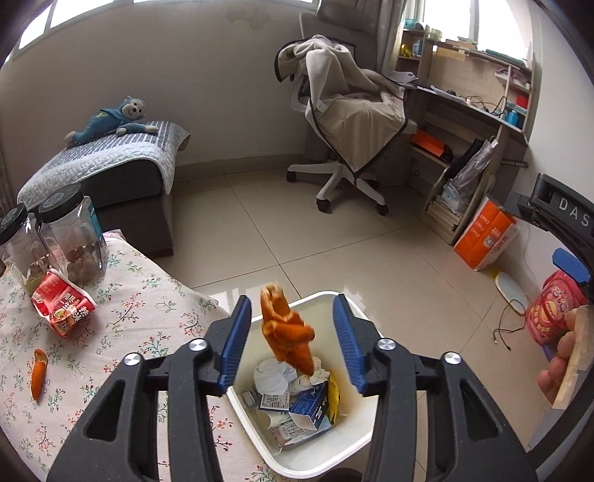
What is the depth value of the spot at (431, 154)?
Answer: ~44.7 in
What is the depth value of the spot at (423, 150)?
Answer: ~46.2 in
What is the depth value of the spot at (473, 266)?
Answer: ~34.3 in
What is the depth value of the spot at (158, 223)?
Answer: ~24.0 in
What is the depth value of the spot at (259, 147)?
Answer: ~48.9 in
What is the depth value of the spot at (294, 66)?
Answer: ~32.0 in
